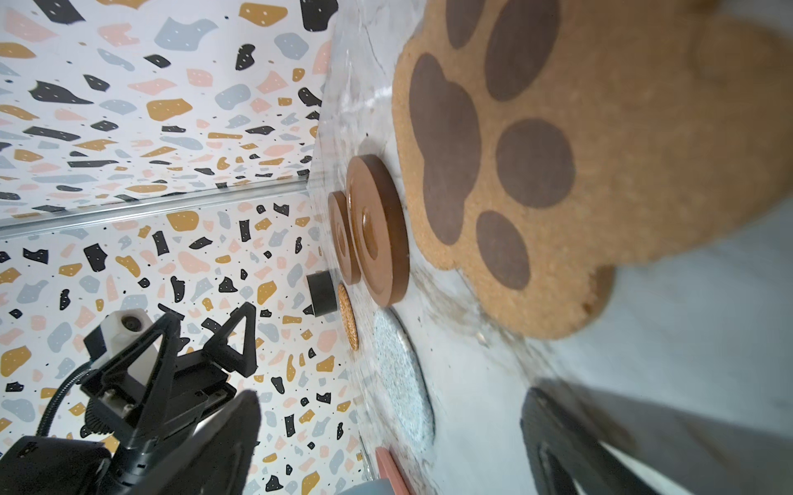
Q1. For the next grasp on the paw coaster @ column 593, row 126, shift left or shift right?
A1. Right

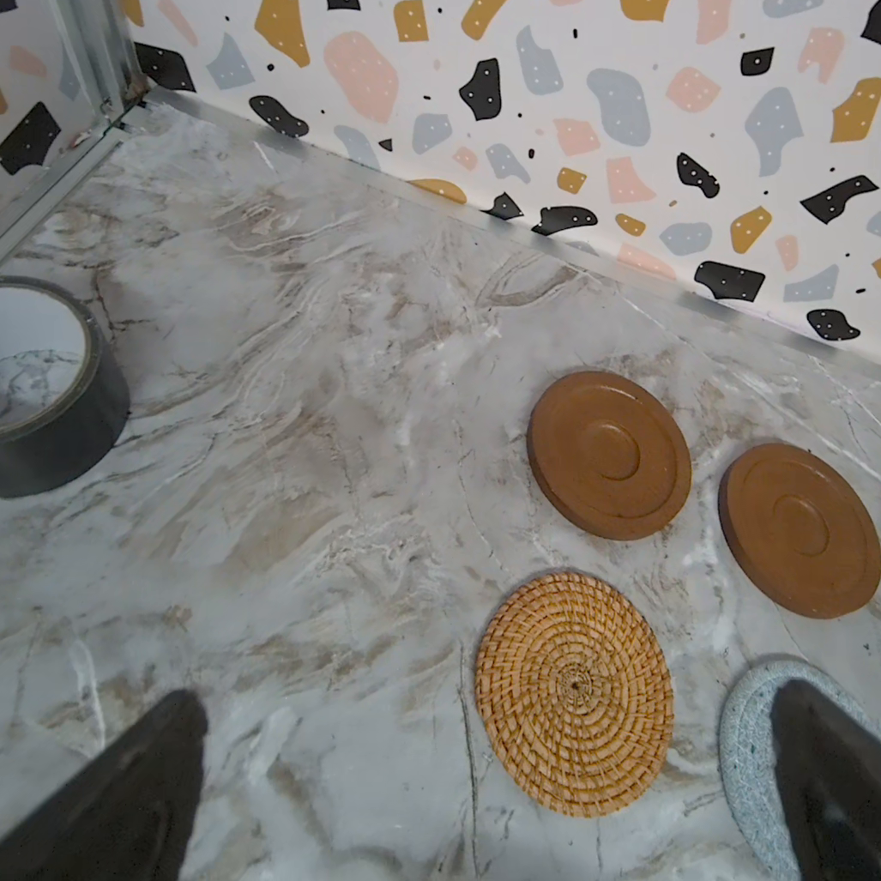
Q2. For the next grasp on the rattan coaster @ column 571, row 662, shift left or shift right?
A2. Right

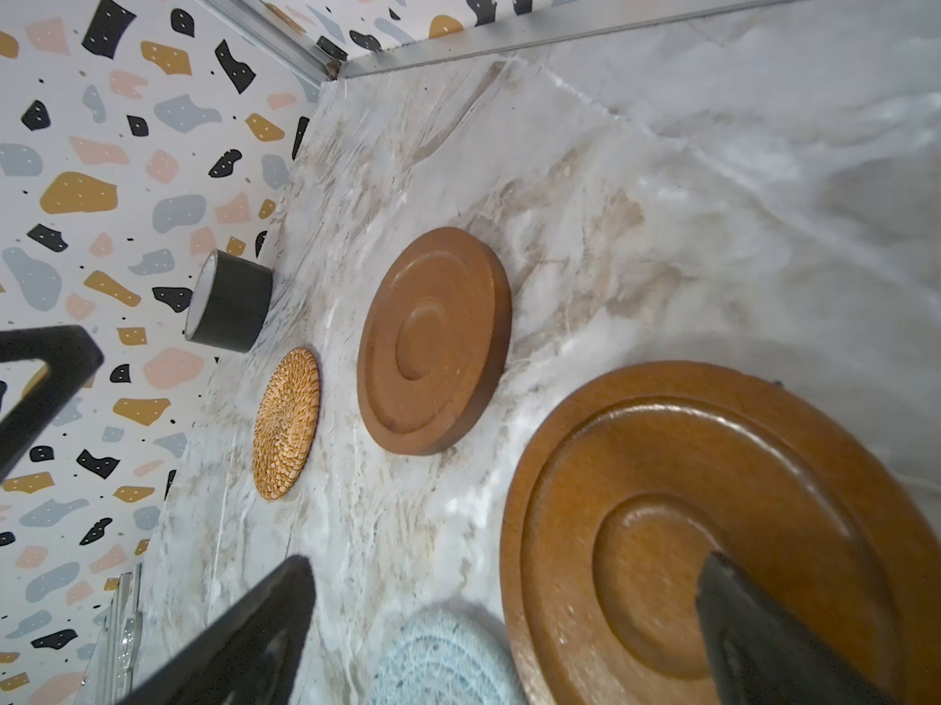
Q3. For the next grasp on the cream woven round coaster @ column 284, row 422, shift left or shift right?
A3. Left

